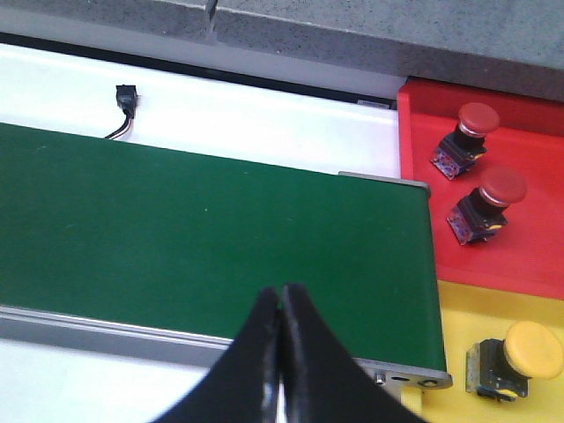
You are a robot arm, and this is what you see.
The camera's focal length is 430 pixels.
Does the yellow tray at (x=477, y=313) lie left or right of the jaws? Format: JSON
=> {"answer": "right"}
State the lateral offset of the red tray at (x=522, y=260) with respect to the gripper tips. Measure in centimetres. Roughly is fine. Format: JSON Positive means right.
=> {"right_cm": 22}
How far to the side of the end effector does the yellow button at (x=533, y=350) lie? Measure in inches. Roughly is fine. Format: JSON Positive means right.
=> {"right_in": 6}
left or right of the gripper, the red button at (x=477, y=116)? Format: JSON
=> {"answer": "right"}
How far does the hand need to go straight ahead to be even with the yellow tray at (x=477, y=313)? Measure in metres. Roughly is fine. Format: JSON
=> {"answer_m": 0.22}
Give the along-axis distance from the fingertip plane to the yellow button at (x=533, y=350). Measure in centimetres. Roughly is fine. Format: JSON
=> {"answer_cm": 13}
